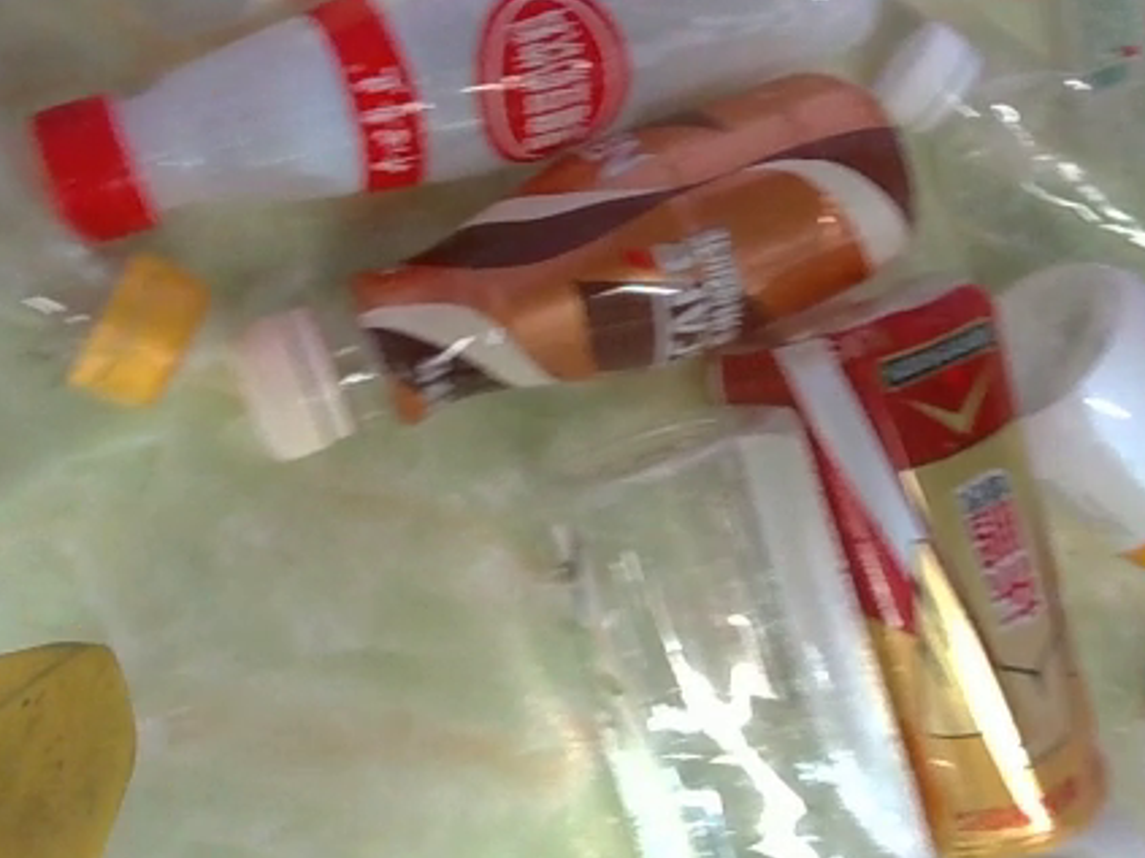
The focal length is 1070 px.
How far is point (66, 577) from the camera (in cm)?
22.9
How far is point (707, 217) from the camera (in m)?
0.243
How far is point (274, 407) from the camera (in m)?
0.226
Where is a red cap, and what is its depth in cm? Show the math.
Location: (98, 196)
Edge pixels: (67, 105), (114, 237)
Size in pixels = √((114 − 67)² + (237 − 105)²) = 140 px
Real size ≈ 2.9 cm
Distance = focal length × real size ÷ size in pixels = 1070 × 2.9 ÷ 140 = 22.2 cm
